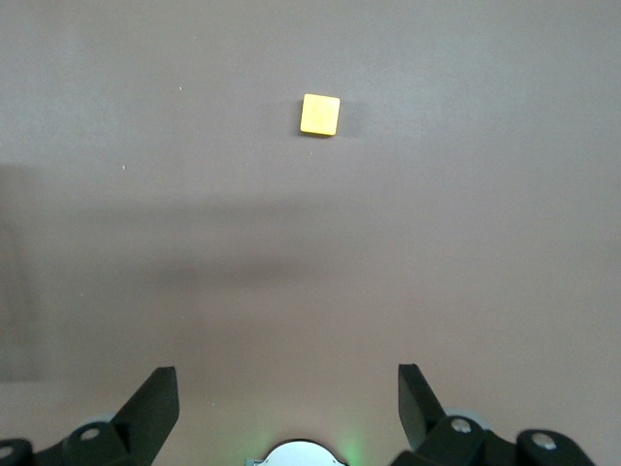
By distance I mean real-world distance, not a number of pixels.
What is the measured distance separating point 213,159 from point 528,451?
0.560 metres

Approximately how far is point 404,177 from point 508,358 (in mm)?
371

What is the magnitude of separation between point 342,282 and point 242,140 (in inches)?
10.92

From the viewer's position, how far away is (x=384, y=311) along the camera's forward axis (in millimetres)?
634

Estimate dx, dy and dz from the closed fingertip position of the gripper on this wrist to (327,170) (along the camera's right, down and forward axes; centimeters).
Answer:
(3.3, -15.9, 41.9)

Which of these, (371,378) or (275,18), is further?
(371,378)

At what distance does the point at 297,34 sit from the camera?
1.766ft

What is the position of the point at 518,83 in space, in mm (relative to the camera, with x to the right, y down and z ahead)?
(301, -221, 544)

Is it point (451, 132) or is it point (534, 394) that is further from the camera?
point (534, 394)

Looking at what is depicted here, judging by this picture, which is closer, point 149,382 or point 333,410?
point 149,382

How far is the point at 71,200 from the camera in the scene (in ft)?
1.989

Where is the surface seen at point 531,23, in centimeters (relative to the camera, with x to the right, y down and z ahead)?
(30.8, -29.8, 52.5)

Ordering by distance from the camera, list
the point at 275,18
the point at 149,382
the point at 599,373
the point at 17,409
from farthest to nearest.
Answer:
1. the point at 17,409
2. the point at 599,373
3. the point at 275,18
4. the point at 149,382

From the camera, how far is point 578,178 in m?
0.572

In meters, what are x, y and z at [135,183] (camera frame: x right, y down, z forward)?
(-0.283, -0.082, 0.596)

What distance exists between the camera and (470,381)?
2.167ft

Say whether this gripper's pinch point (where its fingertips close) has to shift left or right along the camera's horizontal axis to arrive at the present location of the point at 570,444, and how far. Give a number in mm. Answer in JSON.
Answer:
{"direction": "right", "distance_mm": 76}

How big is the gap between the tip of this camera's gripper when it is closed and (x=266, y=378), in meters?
0.551

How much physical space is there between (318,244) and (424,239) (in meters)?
0.170

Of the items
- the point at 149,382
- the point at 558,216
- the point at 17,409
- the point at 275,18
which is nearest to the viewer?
the point at 149,382

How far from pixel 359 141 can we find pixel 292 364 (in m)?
0.398

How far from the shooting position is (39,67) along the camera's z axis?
559mm

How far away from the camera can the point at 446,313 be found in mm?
632

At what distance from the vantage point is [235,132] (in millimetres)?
573

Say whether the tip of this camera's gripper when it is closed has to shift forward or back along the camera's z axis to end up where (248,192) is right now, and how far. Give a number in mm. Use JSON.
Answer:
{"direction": "forward", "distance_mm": 430}

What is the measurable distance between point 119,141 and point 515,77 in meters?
0.603

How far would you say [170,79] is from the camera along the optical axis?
0.558 metres
